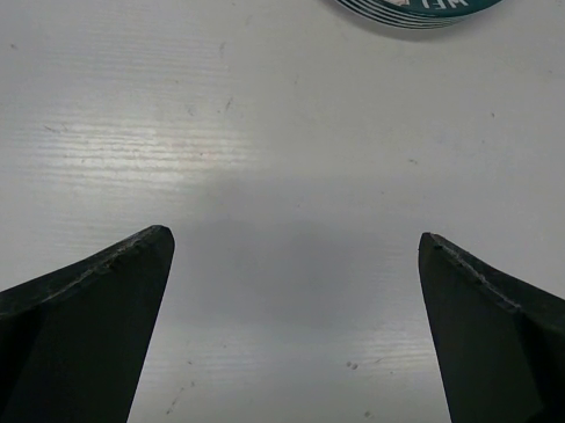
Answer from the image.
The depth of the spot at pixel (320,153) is 32.6 centimeters.
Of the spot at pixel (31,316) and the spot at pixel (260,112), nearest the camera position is the spot at pixel (31,316).
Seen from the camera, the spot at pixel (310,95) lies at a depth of 32.2 centimeters.
